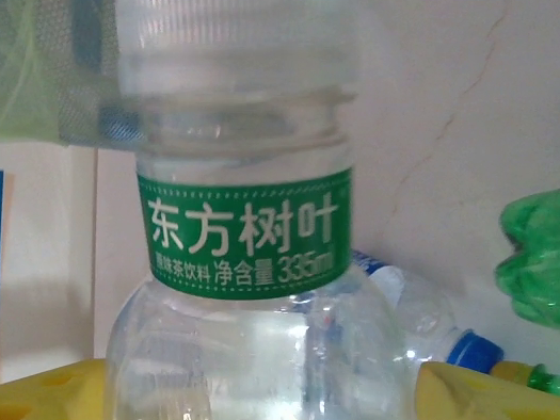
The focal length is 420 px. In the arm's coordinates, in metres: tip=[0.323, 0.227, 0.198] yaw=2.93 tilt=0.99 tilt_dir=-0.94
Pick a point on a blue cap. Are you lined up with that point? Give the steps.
Blue cap: at (478, 354)
Spot straight below the gripper: (533, 327)
Error right in the picture ≈ -0.015 m
Error up in the picture ≈ -0.011 m
Picture right, in the arm's axes = (cos(yaw), sin(yaw)) = (cos(2.93), sin(2.93)) = (-0.978, 0.210)
Picture up, in the arm's axes = (-sin(yaw), cos(yaw)) = (-0.210, -0.978)
Move = error right * picture right + error up * picture up = -0.015 * (-0.978, 0.210) + (-0.011) * (-0.210, -0.978) = (0.017, 0.008) m
Target = tip + move = (0.323, 0.227) + (0.017, 0.008) = (0.340, 0.235) m
Length of the move = sqrt(0.017^2 + 0.008^2) = 0.019 m
Lined up (within 0.02 m)? 0.019 < 0.02, so yes
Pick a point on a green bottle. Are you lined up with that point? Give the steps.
Green bottle: at (554, 274)
Spot straight below the gripper: (533, 327)
Error right in the picture ≈ 0.024 m
Error up in the picture ≈ 0.027 m
Picture right, in the arm's axes = (cos(yaw), sin(yaw)) = (cos(2.93), sin(2.93)) = (-0.978, 0.210)
Picture up, in the arm's axes = (-sin(yaw), cos(yaw)) = (-0.210, -0.978)
Move = error right * picture right + error up * picture up = 0.024 * (-0.978, 0.210) + 0.027 * (-0.210, -0.978) = (-0.029, -0.021) m
Target = tip + move = (0.323, 0.227) + (-0.029, -0.021) = (0.294, 0.206) m
Length of the move = sqrt((-0.029)^2 + (-0.021)^2) = 0.036 m
Lined up (within 0.02 m)? 0.036 >= 0.02, so no
